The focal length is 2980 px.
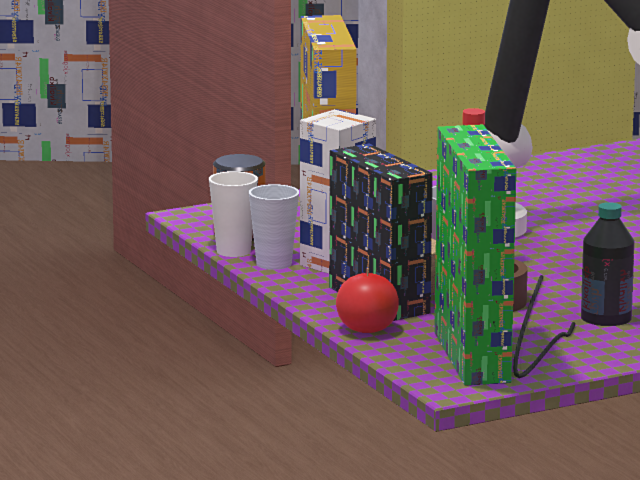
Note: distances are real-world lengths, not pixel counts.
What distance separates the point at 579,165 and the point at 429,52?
1.282 metres

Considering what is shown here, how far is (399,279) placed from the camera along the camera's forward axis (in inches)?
152.95

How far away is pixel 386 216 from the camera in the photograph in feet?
12.671

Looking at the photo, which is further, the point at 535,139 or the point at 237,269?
the point at 535,139

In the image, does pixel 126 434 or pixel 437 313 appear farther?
pixel 126 434

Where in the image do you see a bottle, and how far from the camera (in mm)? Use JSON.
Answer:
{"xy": [607, 270], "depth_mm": 3859}

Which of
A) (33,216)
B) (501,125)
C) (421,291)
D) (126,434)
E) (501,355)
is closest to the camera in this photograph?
(501,355)

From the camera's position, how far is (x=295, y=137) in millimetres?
7323

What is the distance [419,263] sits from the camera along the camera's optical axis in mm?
3895

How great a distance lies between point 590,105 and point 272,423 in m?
0.939

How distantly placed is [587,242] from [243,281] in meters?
0.494

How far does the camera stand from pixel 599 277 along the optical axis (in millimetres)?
3865

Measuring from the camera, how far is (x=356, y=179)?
3.913m

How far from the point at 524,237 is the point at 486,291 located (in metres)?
0.597

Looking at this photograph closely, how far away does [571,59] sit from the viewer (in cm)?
596.3

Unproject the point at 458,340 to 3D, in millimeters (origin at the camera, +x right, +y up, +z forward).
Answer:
(172, -125, 3701)

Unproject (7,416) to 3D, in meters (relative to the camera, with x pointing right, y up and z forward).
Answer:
(-0.605, -0.342, 5.760)

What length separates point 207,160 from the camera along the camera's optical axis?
6.168 m
